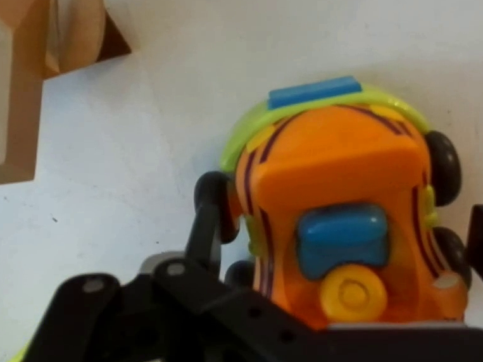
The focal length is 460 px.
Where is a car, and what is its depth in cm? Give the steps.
Pixel: (338, 151)
Opposite edges: (242, 213), (435, 196)
Span in the image = sqrt((435 - 242)**2 + (213 - 196)**2) = 194 px
True span ~ 6.1 cm
Depth = focal length * true span / span in the image = 460 * 6.1 / 194 = 14.5 cm
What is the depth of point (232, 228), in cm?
16.9
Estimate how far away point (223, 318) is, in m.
0.090
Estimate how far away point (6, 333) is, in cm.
21.9
